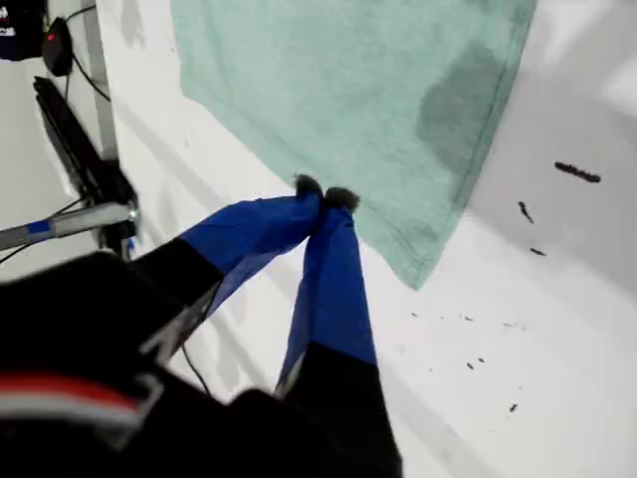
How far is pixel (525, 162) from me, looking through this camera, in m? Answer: 0.190 m, roughly.
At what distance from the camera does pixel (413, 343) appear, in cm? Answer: 26.9 cm.
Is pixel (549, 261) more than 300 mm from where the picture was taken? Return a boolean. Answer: False
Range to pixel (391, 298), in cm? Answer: Roughly 27.2 cm from the viewpoint.
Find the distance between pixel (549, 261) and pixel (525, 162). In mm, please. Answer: Looks like 40 mm.
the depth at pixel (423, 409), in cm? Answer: Looks like 27.9 cm.
